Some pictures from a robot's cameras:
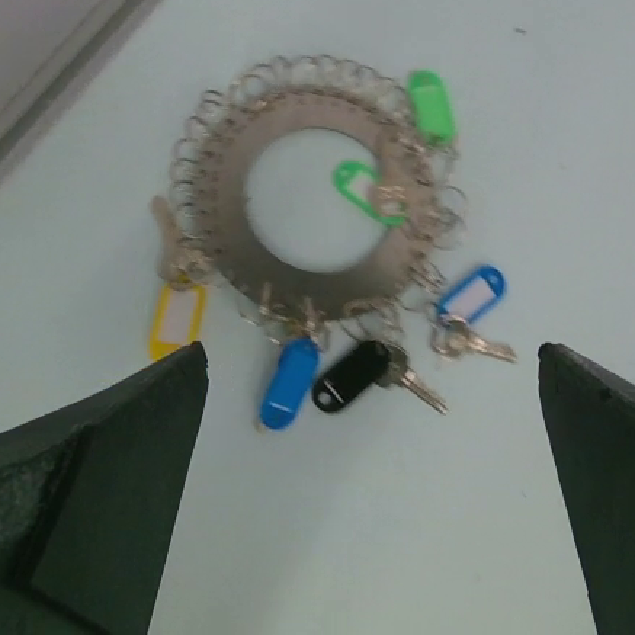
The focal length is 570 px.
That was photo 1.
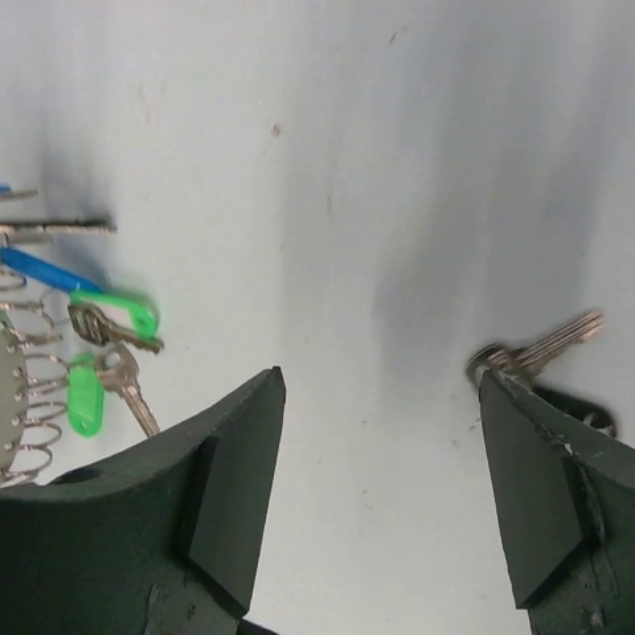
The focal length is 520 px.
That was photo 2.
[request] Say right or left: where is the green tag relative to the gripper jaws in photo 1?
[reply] Right
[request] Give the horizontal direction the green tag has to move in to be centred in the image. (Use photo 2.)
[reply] Right
